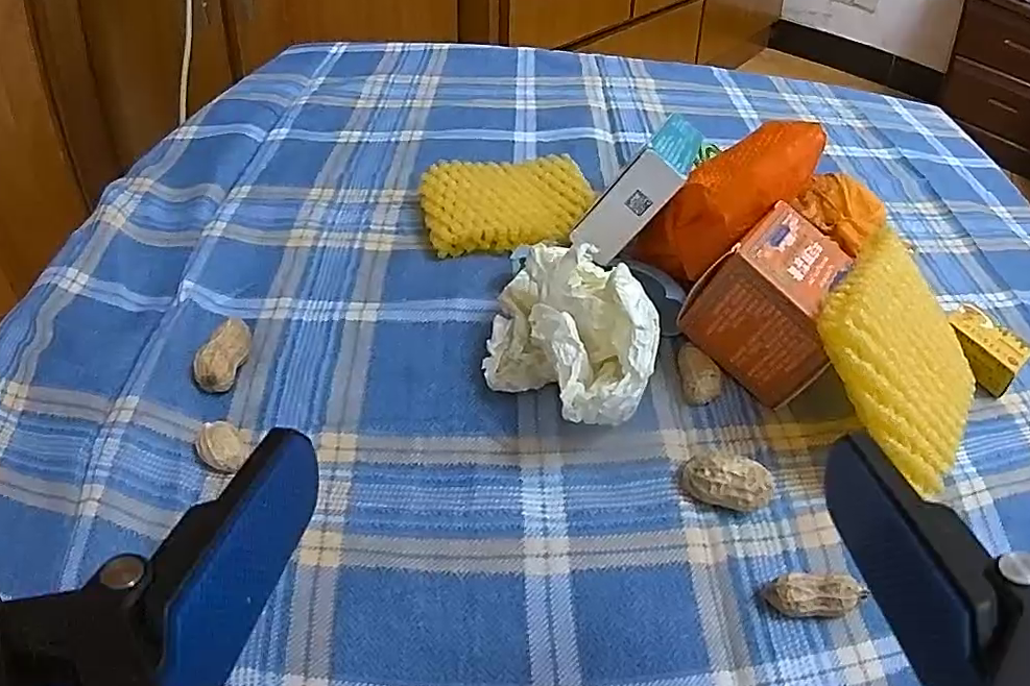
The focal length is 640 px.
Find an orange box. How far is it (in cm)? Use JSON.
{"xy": [767, 301], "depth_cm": 20.1}
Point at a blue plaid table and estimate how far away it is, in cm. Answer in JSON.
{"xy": [417, 609], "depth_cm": 15.4}
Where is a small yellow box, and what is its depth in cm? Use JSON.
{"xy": [997, 348], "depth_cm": 22.6}
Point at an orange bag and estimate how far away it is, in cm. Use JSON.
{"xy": [741, 192], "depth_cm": 22.2}
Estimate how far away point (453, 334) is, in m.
0.240
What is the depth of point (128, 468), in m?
0.166
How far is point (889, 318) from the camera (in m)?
0.187
